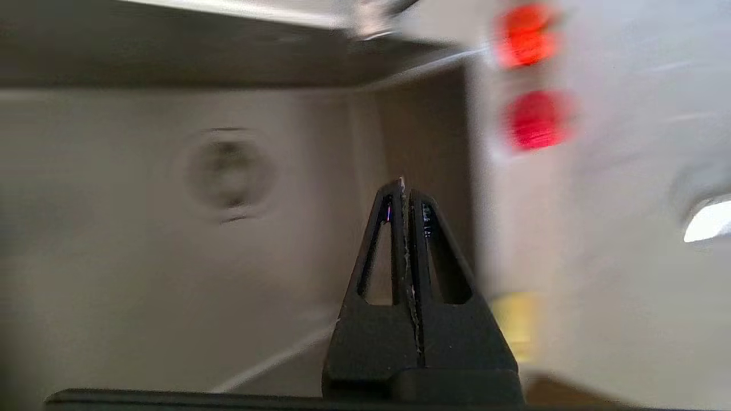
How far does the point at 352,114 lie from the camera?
58.3cm

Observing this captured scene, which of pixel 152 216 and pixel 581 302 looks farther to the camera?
pixel 581 302

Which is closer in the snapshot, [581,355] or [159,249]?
[159,249]

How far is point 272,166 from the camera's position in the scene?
0.485 meters

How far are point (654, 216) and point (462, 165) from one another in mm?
250

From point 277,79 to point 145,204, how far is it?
200 millimetres

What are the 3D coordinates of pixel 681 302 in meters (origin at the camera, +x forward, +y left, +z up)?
(0.471, -0.404, -0.118)

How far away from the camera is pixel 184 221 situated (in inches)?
16.04

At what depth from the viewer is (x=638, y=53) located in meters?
0.447

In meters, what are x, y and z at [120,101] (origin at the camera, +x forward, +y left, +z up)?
(0.355, 0.238, 0.106)

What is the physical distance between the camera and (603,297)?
535 millimetres

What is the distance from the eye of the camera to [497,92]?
48.3cm

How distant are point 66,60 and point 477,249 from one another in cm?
48.2

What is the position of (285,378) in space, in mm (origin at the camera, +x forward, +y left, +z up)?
(494, 109, -225)

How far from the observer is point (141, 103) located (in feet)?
1.212

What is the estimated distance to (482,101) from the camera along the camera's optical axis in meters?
0.476

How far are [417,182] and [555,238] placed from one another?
0.226 m

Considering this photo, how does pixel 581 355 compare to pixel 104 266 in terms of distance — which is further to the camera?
pixel 581 355

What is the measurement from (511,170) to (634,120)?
0.157 m

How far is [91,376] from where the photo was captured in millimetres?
351

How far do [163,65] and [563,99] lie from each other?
49.2 cm
